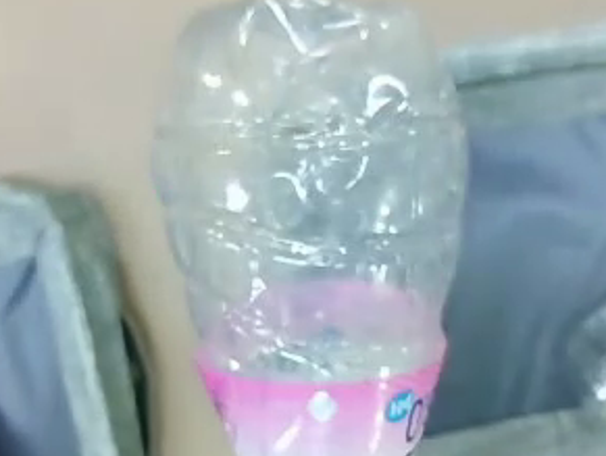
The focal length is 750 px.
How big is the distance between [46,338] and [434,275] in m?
0.34

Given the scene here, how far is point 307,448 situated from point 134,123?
0.33 meters

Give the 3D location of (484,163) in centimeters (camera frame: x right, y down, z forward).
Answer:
(9.5, -3.5, 39.4)

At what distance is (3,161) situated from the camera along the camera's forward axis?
403mm

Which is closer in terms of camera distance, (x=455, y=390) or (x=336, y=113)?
(x=336, y=113)

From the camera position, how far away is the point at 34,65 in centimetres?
40.1

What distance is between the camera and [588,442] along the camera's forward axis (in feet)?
1.28

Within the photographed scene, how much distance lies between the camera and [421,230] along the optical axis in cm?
10.7

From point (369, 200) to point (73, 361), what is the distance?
260 millimetres

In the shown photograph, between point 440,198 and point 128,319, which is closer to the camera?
point 440,198

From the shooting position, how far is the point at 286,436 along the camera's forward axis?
0.10m

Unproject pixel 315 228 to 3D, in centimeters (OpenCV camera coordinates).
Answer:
(0.2, 0.0, 10.3)

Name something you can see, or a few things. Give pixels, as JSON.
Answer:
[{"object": "water bottle", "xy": [309, 398]}]

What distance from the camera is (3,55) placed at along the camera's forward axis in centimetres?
40.1

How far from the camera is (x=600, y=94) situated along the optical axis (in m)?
0.39

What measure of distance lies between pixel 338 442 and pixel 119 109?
13.06 inches

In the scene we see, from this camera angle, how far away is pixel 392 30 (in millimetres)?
109
